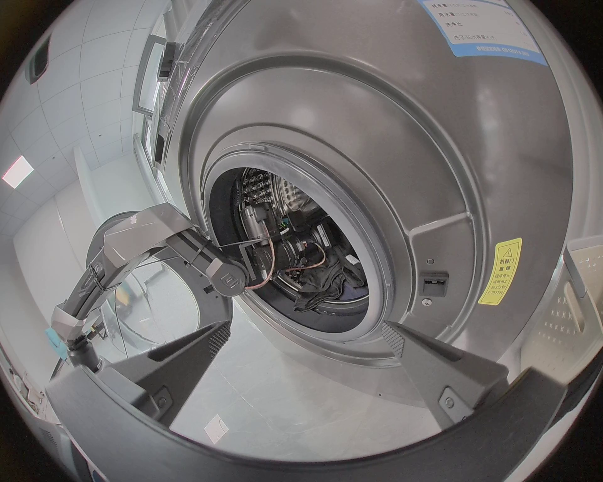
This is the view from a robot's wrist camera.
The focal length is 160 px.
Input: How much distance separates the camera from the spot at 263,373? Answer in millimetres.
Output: 503 millimetres
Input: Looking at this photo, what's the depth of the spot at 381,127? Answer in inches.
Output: 2.8 inches
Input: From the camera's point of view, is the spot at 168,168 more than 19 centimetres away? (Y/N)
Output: Y
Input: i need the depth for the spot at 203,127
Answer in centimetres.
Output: 15.0 centimetres
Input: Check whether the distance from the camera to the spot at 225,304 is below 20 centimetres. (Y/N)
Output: N
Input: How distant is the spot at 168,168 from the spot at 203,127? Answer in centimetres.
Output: 19.4 centimetres
